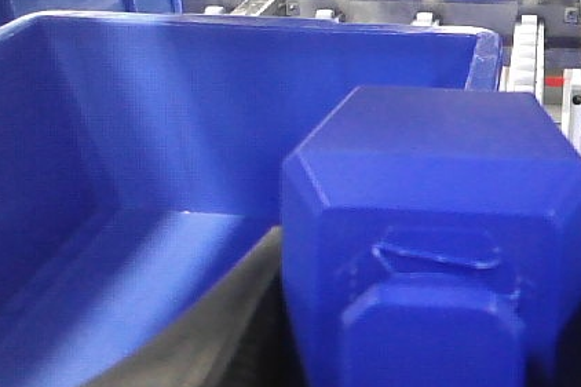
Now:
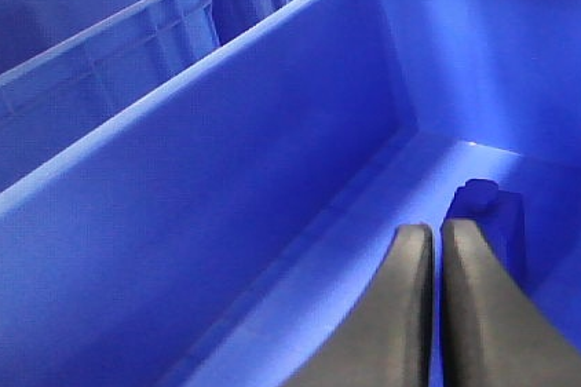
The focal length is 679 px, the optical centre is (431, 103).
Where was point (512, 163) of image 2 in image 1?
[234, 226]
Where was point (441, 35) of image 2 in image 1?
[136, 94]
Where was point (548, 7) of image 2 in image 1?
[251, 54]
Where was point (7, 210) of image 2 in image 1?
out of view
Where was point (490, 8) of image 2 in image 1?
[189, 60]
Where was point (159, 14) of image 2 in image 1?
out of view
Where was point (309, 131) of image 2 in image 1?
out of view
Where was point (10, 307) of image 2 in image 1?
out of view
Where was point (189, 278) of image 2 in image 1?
out of view
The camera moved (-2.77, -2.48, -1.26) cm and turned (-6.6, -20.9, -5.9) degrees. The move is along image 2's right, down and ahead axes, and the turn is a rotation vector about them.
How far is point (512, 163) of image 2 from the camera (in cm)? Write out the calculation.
Match in image 1: (234, 226)
Lens distortion: small
With the camera's turn undone = (234, 226) rotated by (6.6, 20.9, 5.9) degrees = (481, 135)
Disparity in x = 481 − 512 = -31 px
Pixels from centre = 481 − 431 = 50 px
Depth = (focal length × move right − pixels from centre × move ahead) / disparity = (679 × (-2.77) − 50 × (-1.26)) / (-31) = (-1880.83 − (-63)) / (-31) = -1817.83 / (-31) = 58.6 cm
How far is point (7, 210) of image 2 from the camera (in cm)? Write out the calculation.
Match in image 1: out of view, so can't triangulate
Estimated depth ≈ 34.1 cm
